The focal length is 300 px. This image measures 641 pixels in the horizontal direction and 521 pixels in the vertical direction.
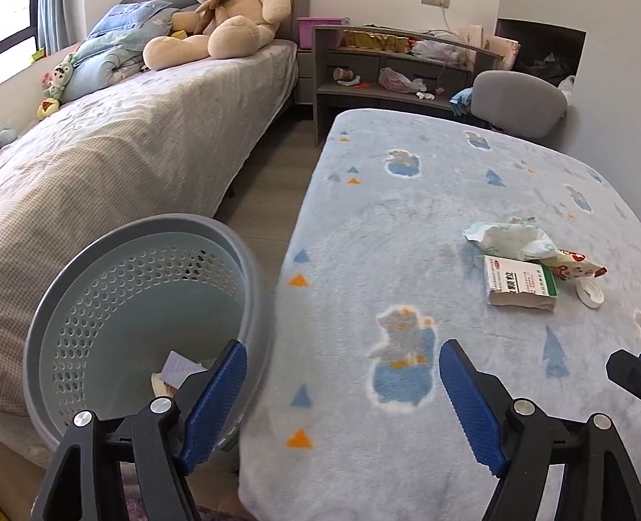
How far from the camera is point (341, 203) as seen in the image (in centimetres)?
33.7

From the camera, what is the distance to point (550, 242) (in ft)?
0.72

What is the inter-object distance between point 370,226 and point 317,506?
260 millimetres

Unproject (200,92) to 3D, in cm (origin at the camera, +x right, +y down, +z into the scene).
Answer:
(-33.8, -46.2, 68.0)

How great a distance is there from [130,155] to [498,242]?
0.64m

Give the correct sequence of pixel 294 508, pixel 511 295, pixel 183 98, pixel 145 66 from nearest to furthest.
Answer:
pixel 294 508, pixel 511 295, pixel 183 98, pixel 145 66

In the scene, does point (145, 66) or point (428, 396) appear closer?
point (428, 396)

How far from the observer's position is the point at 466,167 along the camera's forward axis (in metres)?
0.41

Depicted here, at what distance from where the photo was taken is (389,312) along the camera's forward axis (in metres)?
0.24

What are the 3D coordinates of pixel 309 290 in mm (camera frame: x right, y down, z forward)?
(-9, 25, 253)

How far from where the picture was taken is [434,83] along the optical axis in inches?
49.70

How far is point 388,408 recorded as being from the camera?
0.595ft

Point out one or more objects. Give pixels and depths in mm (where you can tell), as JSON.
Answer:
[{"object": "grey perforated basket", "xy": [137, 311], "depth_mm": 333}, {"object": "grey chair", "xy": [518, 104], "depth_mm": 705}, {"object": "large teddy bear", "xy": [225, 7]}, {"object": "grey bed", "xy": [123, 151], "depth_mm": 470}, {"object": "white cap", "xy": [590, 293], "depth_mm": 238}, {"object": "red-patterned snack wrapper", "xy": [573, 267], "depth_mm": 224}]

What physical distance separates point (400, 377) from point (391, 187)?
0.798 feet

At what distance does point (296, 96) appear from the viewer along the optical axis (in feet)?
4.84

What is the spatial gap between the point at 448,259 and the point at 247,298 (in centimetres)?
19.4

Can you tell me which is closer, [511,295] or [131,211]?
[511,295]

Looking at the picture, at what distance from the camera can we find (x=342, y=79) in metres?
1.29
